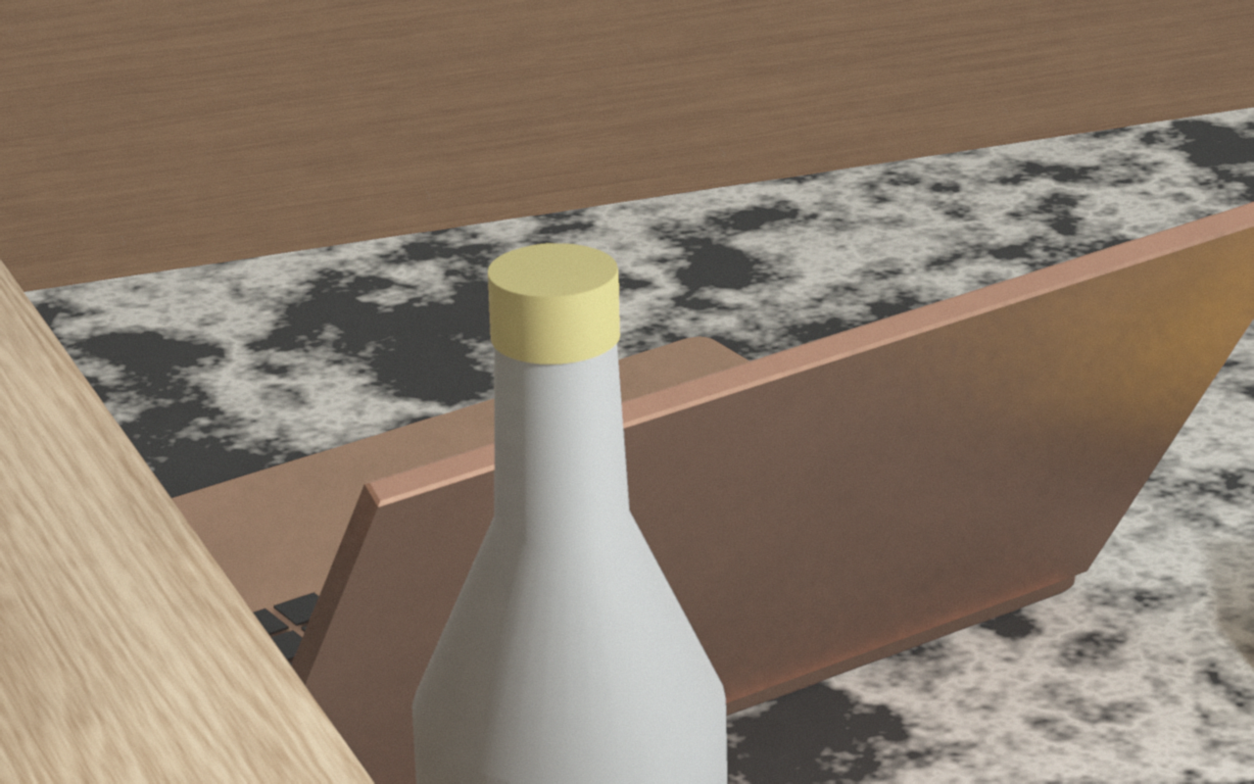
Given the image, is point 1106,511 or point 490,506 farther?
point 1106,511

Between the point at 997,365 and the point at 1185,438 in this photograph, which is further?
the point at 1185,438

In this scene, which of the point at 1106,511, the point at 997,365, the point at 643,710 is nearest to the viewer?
the point at 643,710

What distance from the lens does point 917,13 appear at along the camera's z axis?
405.1 centimetres

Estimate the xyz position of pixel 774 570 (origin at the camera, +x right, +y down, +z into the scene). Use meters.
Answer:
(0.046, 0.055, 1.295)

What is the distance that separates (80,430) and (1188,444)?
67.5 centimetres

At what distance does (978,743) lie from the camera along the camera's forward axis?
1354mm

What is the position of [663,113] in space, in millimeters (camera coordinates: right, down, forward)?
(34, -256, 3837)

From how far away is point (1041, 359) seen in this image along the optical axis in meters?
1.267

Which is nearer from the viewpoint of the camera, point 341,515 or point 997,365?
point 997,365

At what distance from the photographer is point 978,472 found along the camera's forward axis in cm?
131.6

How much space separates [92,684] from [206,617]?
34 mm

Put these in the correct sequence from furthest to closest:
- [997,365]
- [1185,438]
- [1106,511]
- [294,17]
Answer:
1. [294,17]
2. [1185,438]
3. [1106,511]
4. [997,365]

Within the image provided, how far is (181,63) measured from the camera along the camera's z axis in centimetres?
398.2

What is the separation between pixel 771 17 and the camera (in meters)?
4.052

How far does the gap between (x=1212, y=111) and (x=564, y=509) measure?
290.0 cm

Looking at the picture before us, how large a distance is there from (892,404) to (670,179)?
8.094ft

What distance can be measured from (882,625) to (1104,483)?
3.43 inches

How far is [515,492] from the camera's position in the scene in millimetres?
976

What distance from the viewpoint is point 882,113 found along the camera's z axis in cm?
382.3

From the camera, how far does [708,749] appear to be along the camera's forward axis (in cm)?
99.9

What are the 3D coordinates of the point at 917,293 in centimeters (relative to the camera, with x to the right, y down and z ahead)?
(11.6, -3.9, 166.9)

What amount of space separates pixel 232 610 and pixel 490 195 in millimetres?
2807
